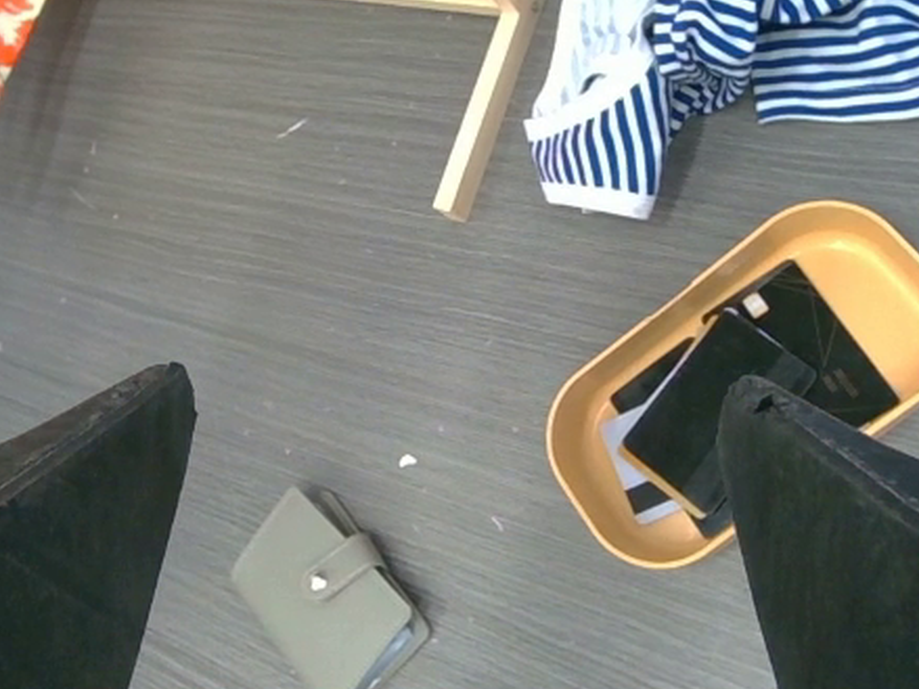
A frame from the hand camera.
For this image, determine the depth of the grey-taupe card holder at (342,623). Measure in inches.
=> Looks like 19.1 inches.
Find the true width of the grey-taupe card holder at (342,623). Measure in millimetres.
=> Around 110 millimetres across.
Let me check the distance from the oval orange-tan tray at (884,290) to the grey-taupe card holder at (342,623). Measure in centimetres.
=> They're about 32.5 centimetres apart.
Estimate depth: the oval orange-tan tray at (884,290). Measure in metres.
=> The depth is 0.427 metres.
